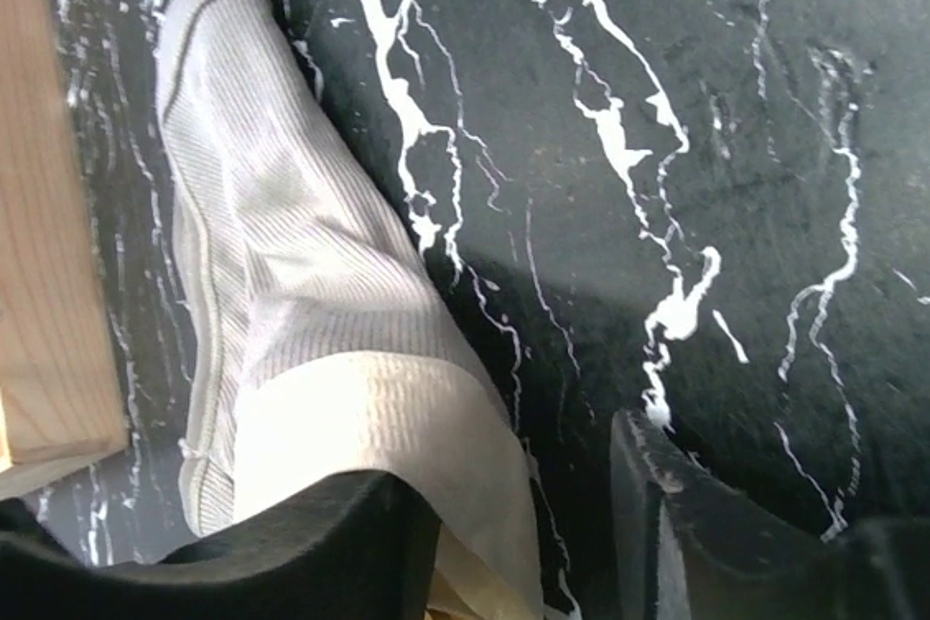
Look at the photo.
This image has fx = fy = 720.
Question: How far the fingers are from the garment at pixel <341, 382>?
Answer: 1.5 inches

